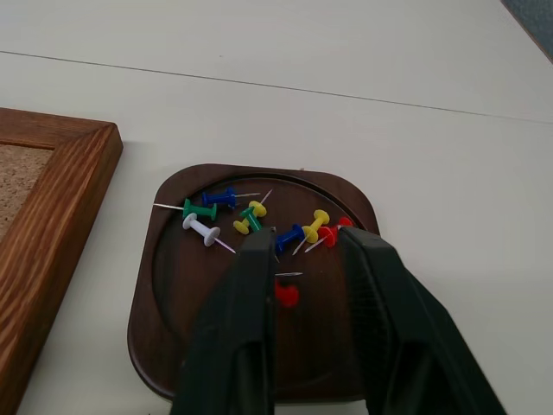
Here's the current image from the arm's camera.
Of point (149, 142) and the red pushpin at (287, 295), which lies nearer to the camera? The red pushpin at (287, 295)
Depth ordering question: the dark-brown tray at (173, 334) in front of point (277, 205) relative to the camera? Yes
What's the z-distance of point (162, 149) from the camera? 17.4 centimeters
